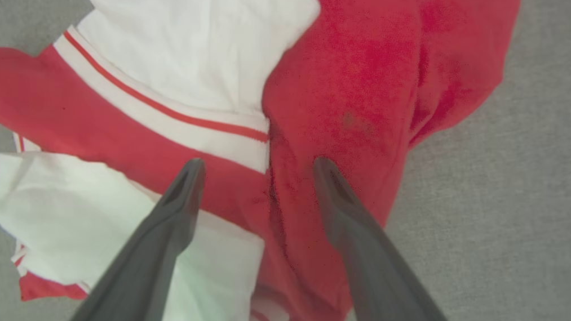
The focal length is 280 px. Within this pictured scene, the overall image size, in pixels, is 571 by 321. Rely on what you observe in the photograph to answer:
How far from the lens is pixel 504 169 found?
144 millimetres

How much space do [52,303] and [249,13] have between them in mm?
229

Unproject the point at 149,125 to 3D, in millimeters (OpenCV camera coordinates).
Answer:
(-65, -17, 128)

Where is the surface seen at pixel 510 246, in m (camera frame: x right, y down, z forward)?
(0.117, 0.045, 0.147)

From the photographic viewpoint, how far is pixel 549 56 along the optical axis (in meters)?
0.138

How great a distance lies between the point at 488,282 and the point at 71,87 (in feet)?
0.819

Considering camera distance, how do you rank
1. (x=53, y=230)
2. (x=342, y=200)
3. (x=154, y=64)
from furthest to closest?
(x=154, y=64) → (x=53, y=230) → (x=342, y=200)

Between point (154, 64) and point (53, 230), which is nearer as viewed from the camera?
point (53, 230)

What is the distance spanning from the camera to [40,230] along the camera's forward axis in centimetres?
11.4

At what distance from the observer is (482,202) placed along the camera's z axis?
0.146 m

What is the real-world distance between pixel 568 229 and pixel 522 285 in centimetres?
3.8

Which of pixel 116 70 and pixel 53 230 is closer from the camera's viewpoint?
pixel 53 230

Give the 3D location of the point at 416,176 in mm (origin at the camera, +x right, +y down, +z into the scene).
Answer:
(68, 8, 147)

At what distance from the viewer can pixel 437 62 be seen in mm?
102

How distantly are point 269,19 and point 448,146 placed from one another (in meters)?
0.112

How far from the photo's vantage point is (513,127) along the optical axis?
142 millimetres

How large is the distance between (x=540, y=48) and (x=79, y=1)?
0.893 feet

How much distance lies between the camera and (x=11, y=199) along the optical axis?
0.113 m

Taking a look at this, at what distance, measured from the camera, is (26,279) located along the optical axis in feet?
0.528

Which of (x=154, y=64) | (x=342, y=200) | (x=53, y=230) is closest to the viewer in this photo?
(x=342, y=200)

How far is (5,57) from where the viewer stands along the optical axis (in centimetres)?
13.7

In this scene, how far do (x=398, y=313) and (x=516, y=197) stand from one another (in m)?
0.129

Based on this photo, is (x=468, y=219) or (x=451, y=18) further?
(x=468, y=219)
